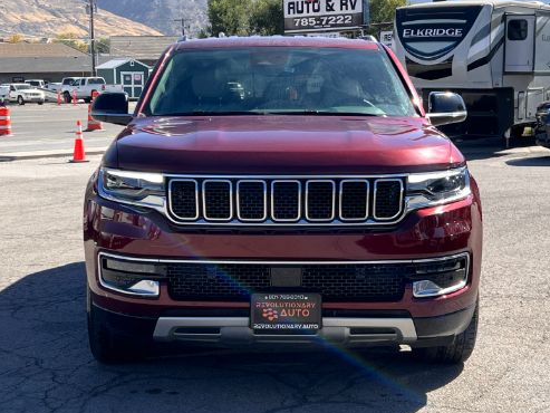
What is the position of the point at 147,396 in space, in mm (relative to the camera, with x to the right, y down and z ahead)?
(-652, 974, 4376)

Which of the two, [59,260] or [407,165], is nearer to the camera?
[407,165]

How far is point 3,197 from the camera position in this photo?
1160 cm

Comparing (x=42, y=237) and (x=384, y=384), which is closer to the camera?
(x=384, y=384)

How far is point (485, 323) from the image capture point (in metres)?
5.72

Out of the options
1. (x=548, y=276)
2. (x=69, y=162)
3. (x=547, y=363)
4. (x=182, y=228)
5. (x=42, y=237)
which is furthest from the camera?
(x=69, y=162)

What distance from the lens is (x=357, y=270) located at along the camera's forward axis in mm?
3986

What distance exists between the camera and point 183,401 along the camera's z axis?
4.33m

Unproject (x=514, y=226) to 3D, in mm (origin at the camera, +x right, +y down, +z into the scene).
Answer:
(2572, 209, 9158)

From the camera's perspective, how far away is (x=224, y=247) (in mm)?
3952

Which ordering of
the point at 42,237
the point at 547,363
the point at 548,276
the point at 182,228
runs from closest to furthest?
the point at 182,228 < the point at 547,363 < the point at 548,276 < the point at 42,237

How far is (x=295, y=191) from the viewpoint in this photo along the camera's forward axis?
3979 millimetres

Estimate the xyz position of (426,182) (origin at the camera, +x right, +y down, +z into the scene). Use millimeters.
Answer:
(727, -115, 4084)

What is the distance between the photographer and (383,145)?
4.14 m

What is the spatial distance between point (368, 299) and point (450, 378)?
0.98 metres

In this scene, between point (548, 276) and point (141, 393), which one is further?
point (548, 276)

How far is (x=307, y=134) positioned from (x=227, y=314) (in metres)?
1.03

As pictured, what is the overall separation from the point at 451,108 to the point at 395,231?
6.60 ft

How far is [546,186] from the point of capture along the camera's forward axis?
12317mm

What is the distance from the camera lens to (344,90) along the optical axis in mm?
5423

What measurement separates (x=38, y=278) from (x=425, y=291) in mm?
3947

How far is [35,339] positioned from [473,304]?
8.96 ft

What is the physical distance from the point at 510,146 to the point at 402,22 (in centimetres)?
393
